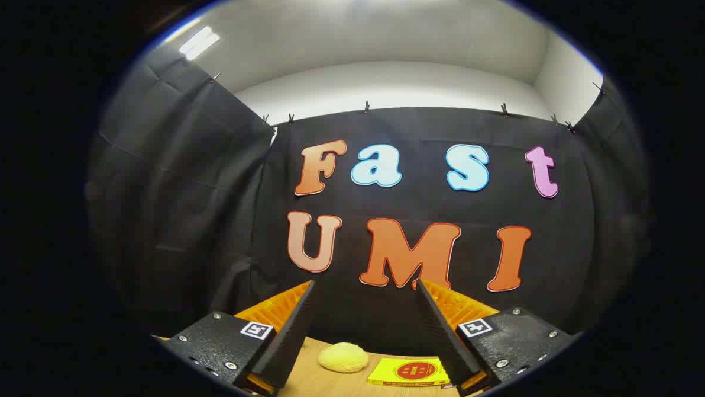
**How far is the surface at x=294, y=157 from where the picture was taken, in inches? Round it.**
About 45 in.

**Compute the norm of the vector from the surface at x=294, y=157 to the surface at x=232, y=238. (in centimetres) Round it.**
They're about 66 cm apart.

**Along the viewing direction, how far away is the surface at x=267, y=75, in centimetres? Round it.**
That's 206 cm.

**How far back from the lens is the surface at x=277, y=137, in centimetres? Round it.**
Somewhere near 130 cm.

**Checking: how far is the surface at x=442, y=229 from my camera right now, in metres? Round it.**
Approximately 0.70 m.

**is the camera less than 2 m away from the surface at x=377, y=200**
Yes.

